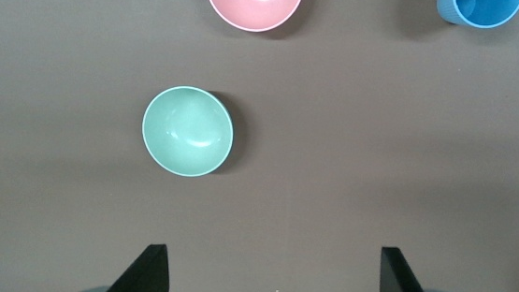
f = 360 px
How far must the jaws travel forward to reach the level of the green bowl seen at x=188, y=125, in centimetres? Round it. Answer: 42
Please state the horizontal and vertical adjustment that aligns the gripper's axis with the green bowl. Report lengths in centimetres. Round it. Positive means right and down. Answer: (-17, -1)
